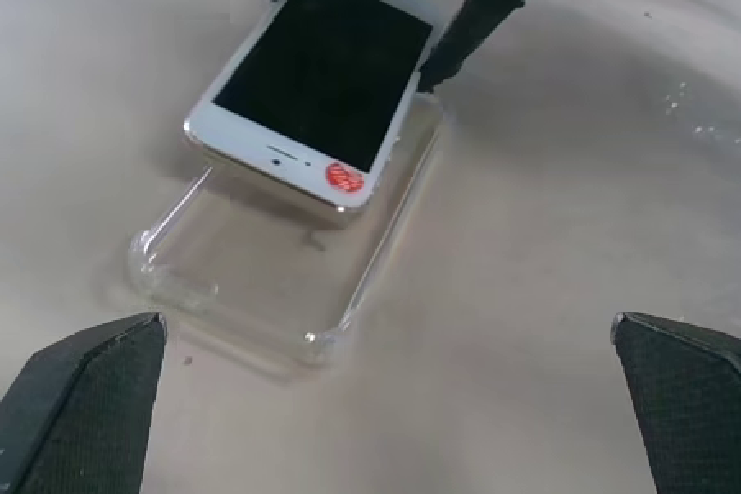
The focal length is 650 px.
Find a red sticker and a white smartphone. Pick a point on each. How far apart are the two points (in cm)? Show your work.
Red sticker: at (343, 178), depth ≈ 17.0 cm
White smartphone: at (307, 107), depth ≈ 18.1 cm
Offset across the image ≈ 2.4 cm
Depth offset = 18.1 − 17.0 = 1.1 cm
Distance = √(offset across the image² + depth offset²) = √(2.4² + 1.1²) = 2.6 cm
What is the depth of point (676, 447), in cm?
8.3
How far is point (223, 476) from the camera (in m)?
0.123
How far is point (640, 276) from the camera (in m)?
0.184
